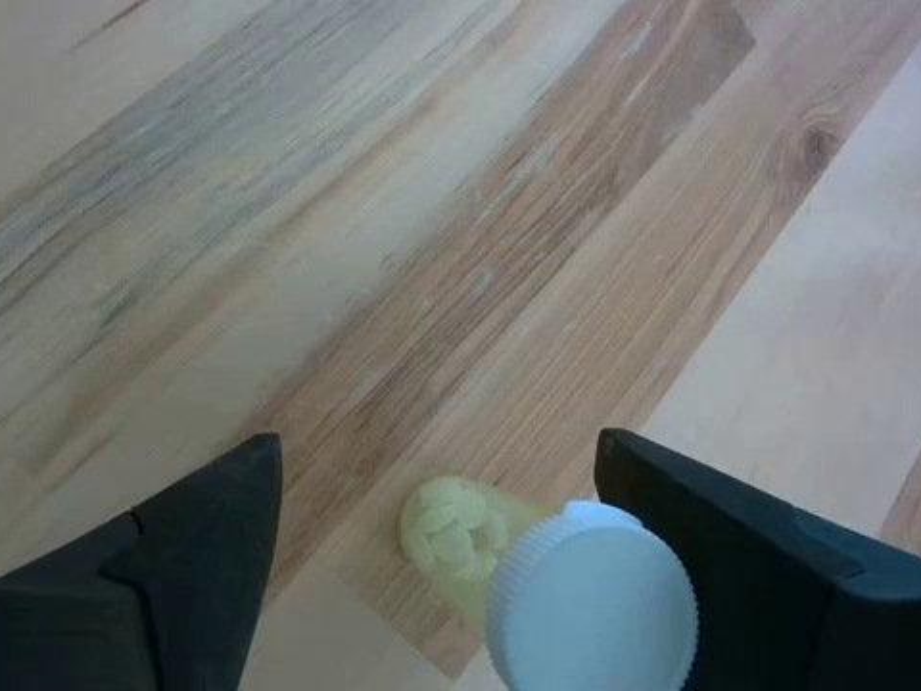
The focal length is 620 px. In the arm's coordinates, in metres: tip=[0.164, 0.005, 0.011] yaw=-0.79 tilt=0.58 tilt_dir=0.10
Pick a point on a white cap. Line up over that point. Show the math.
White cap: pixel (591, 601)
Where the gripper would land: (388, 451)
Error right in the picture ≈ -0.002 m
Error up in the picture ≈ -0.013 m
Picture right, in the arm's axes = (cos(yaw), sin(yaw)) = (cos(-0.79), sin(-0.79)) = (0.704, -0.710)
Picture up, in the arm's axes = (-sin(yaw), cos(yaw)) = (0.710, 0.704)
Move = error right × picture right + error up × picture up = -0.002 × (0.704, -0.710) + (-0.013) × (0.710, 0.704) = (-0.011, -0.008) m
Target = tip + move = (0.164, 0.005) + (-0.011, -0.008) = (0.153, -0.003) m
Length of the move = √((-0.011)² + (-0.008)²) = 0.014 m
Lined up to begin with (within 0.02 m)? 0.014 < 0.02, so yes
